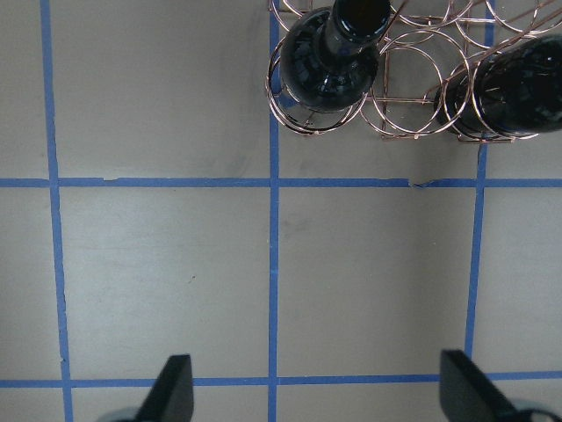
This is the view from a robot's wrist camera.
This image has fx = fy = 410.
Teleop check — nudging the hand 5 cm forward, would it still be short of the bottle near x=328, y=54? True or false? true
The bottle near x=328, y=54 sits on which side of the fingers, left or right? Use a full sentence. The side of the gripper that the bottle near x=328, y=54 is on is the right.
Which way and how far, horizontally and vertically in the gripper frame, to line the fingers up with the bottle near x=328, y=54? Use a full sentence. To center the bottle near x=328, y=54 on the tool axis, the gripper moves 1.6 cm to the right and 14.6 cm up.
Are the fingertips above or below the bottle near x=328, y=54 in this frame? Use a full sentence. The fingertips appear below the bottle near x=328, y=54 in the frame.
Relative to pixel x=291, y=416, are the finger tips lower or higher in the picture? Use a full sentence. The finger tips are higher in the picture.
